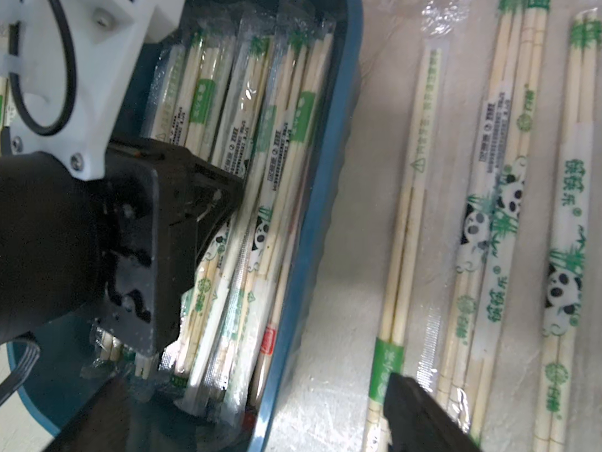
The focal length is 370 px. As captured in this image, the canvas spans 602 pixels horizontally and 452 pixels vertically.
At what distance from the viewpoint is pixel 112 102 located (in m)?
0.112

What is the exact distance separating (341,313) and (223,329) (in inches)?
2.64

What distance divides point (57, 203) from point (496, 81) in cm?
19.5

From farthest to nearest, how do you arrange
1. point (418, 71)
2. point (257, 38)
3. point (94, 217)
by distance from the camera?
point (257, 38) → point (418, 71) → point (94, 217)

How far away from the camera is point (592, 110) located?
0.580ft

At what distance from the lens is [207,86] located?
8.99 inches

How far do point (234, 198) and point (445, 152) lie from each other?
111 millimetres

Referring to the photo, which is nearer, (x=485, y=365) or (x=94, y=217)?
(x=94, y=217)

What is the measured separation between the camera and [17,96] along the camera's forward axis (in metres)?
0.112

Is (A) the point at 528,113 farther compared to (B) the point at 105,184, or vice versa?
(A) the point at 528,113

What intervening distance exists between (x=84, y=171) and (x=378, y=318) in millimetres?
151

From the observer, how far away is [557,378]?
175 millimetres

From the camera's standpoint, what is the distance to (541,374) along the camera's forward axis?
177 mm

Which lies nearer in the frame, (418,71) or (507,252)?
(507,252)

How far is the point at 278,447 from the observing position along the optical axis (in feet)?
0.696

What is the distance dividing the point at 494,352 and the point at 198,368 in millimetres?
149

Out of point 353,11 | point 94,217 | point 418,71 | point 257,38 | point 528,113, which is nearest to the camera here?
point 94,217

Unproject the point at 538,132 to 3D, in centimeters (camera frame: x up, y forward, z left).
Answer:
(4.1, 18.4, -10.8)

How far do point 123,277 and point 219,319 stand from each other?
9.6 cm

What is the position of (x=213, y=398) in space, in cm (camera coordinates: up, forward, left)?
(-9.0, 21.4, 5.0)

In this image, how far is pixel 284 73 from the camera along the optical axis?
0.695 feet

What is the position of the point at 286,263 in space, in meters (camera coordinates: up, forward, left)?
(-0.019, 0.210, 0.010)

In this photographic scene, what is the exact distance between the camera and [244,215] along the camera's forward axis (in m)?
0.218
